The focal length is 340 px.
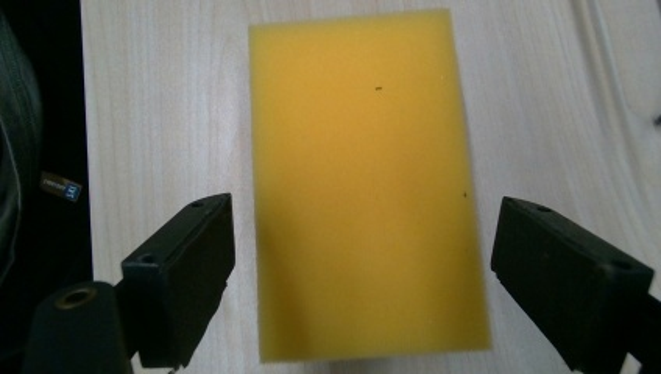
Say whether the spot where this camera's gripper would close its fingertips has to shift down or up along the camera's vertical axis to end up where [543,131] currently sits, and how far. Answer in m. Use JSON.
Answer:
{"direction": "up", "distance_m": 0.030}

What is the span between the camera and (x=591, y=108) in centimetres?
14.1

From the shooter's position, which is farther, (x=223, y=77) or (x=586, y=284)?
(x=223, y=77)

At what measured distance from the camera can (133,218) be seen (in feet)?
0.482

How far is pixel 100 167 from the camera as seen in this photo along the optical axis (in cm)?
15.1

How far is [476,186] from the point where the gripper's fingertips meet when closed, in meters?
0.059

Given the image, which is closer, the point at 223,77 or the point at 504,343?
the point at 504,343

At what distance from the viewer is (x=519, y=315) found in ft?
0.434

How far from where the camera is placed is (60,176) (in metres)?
0.243

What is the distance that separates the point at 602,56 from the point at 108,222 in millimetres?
225

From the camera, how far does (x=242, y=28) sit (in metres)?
0.156

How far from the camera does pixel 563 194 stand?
0.451 ft

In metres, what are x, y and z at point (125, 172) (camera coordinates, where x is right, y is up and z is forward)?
(-0.091, 0.006, 0.150)

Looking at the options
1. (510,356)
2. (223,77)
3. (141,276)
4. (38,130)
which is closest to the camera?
(141,276)

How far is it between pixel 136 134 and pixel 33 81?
160 mm

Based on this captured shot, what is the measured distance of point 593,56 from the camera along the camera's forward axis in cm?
14.4

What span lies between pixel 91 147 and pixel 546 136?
19.9cm

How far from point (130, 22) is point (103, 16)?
0.046ft

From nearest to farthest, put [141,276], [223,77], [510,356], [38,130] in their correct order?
[141,276]
[510,356]
[223,77]
[38,130]

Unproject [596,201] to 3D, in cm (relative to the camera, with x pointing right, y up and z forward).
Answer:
(10.8, -0.6, 13.6)

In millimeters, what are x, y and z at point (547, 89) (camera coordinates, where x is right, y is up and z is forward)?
(93, 41, 144)

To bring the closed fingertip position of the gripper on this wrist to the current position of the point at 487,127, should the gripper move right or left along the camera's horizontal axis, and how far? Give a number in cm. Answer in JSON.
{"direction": "right", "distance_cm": 5.8}

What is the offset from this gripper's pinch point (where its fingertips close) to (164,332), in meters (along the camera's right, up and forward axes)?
(-0.037, -0.019, -0.054)

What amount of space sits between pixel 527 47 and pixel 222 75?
13.6 centimetres

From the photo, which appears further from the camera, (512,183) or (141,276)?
(512,183)

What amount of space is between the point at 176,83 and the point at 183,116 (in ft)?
0.053

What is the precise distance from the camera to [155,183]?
0.149 m
